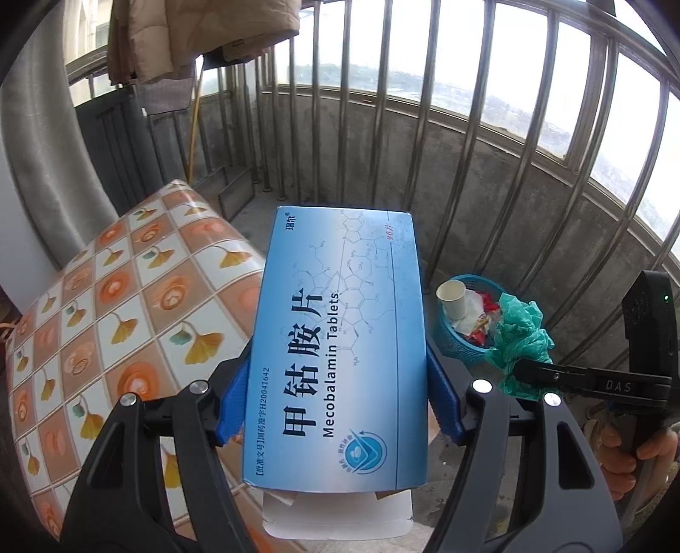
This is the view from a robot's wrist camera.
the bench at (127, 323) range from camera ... 0.261 metres
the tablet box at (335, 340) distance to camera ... 0.099 metres
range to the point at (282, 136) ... 1.139 metres
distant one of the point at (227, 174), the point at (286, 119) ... the point at (227, 174)
